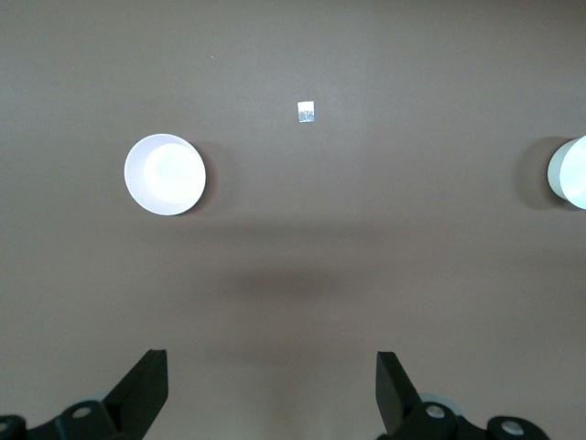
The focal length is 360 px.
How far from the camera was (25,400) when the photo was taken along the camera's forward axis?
25.52 inches

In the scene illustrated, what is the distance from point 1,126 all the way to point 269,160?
0.42 metres

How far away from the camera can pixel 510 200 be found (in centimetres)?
58.3

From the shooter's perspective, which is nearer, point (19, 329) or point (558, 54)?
point (558, 54)

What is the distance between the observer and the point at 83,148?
0.55 m

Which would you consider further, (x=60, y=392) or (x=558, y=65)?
(x=60, y=392)

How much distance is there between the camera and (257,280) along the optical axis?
60.6cm

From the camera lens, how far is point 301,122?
55.0 cm

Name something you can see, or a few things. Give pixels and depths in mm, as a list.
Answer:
- pink bowl (166,175): 562 mm
- white bowl (572,173): 543 mm

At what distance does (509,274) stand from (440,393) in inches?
9.98

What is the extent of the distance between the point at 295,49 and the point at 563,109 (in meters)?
0.43

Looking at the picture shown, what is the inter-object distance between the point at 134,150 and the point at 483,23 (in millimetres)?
554

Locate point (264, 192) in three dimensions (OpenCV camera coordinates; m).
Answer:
(-0.051, -0.051, 0.573)

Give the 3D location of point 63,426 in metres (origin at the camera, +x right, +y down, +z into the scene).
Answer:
(-0.064, 0.056, 0.098)

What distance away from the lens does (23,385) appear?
641 millimetres

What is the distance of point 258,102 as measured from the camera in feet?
1.78

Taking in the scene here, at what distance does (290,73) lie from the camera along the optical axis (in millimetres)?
534
